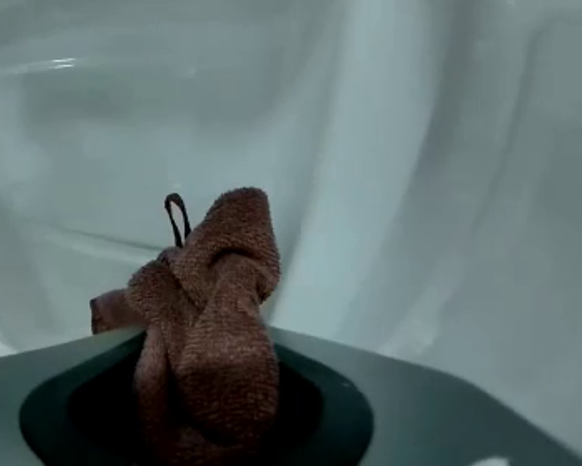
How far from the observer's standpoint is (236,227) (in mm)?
92

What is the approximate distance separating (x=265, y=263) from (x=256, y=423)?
0.053 metres

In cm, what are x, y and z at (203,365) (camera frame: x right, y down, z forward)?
(-2.4, 4.2, 7.2)

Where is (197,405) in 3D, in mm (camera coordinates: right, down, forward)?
(-25, 56, 69)

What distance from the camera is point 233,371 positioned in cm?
7.2

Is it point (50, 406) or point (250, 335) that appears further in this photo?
point (250, 335)

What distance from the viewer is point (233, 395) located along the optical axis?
7.1 cm

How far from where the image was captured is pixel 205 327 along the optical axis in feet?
0.253

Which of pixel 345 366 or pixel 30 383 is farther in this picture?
pixel 345 366

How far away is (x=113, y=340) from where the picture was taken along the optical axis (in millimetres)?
69

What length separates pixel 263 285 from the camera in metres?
0.092

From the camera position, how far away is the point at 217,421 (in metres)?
0.068

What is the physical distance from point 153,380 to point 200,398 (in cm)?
1.7

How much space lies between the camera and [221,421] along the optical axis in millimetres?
68

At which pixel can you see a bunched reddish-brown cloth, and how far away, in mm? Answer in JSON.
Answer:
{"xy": [205, 340], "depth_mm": 75}

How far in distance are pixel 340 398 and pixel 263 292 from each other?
1.68 inches

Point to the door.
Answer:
[143,62]

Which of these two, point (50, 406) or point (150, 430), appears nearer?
point (50, 406)
